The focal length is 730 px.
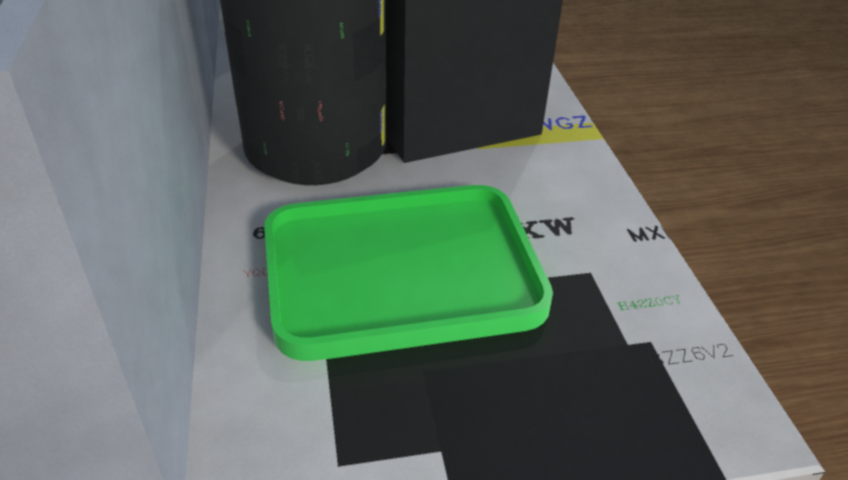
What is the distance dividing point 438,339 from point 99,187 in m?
0.161

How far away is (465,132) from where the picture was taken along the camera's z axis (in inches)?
16.25

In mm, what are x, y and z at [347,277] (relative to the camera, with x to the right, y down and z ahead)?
(-35, 17, 336)

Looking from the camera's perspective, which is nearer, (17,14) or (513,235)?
(17,14)

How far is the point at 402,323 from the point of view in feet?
1.035

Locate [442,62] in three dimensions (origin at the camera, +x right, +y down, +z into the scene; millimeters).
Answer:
(10, -91, 378)

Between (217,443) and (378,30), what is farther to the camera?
(378,30)

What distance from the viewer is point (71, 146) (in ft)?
0.551

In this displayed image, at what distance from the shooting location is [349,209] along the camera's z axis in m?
0.369

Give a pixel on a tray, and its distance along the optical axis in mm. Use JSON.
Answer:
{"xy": [400, 272], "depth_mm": 339}

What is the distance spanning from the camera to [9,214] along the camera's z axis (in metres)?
0.155

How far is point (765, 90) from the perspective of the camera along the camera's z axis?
2272 millimetres

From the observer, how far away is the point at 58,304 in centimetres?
17.4

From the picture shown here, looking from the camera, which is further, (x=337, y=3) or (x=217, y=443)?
(x=337, y=3)

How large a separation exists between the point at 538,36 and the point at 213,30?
233 millimetres

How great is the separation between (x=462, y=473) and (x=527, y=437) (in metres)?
0.030

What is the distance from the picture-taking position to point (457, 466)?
267 millimetres

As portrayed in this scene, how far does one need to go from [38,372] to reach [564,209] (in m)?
0.266
